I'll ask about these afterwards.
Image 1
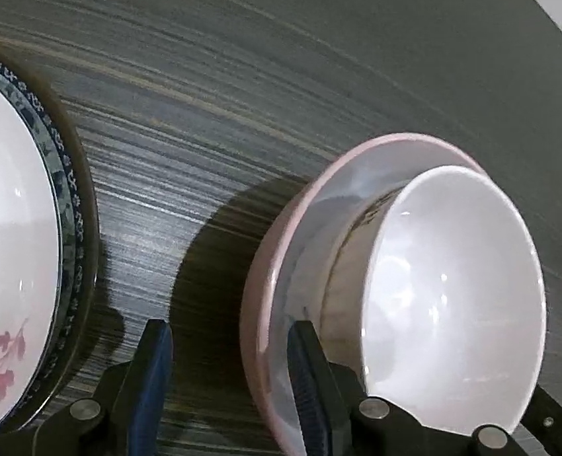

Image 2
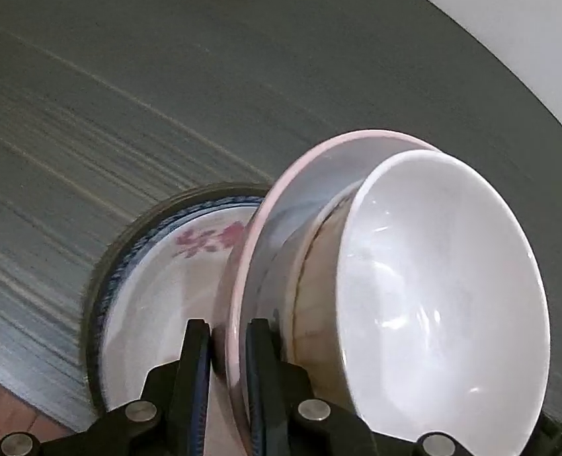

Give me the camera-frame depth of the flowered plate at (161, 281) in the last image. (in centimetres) 21.8 cm
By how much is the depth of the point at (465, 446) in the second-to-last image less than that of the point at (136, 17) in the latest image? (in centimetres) 21.2 cm
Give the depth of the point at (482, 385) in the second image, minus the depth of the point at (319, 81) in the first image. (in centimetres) -9.0 cm
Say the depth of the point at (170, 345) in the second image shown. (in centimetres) 21.1 cm
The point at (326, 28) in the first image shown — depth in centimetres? 23.5 cm
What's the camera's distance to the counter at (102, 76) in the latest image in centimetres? 26.1 cm
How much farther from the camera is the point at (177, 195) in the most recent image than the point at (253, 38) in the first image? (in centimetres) 4.1 cm
